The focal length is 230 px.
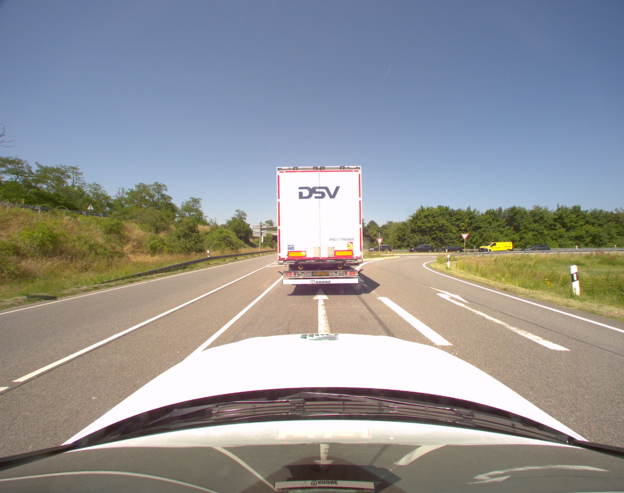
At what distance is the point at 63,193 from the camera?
2974 cm

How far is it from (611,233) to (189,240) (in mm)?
81267

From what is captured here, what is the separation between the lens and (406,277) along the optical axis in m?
11.5

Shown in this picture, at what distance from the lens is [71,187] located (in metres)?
34.4

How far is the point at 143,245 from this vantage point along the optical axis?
878 inches

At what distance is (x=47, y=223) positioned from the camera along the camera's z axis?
1559 cm

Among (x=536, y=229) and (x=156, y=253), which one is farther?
(x=536, y=229)

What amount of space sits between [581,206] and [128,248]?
8519 cm

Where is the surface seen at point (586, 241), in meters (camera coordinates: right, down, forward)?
(56.84, -0.80, 49.07)

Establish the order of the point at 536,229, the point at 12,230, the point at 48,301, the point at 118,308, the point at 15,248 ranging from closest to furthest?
the point at 118,308 < the point at 48,301 < the point at 15,248 < the point at 12,230 < the point at 536,229

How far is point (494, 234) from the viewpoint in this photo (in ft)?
162

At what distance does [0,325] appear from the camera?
4.83 metres

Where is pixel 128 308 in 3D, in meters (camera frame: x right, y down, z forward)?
(-4.88, 1.63, 6.07)

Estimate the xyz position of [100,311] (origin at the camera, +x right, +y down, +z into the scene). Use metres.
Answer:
(-5.48, 1.65, 5.91)

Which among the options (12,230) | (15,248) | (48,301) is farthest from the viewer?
(12,230)

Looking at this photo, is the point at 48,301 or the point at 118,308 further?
the point at 48,301

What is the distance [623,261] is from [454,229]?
23234mm

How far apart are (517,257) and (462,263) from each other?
17924 millimetres

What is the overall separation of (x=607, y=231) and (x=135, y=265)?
8271 centimetres

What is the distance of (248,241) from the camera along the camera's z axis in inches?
2976

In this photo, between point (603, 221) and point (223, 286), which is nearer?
point (223, 286)

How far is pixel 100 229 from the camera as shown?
19636 mm

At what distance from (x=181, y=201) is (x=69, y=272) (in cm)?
7035
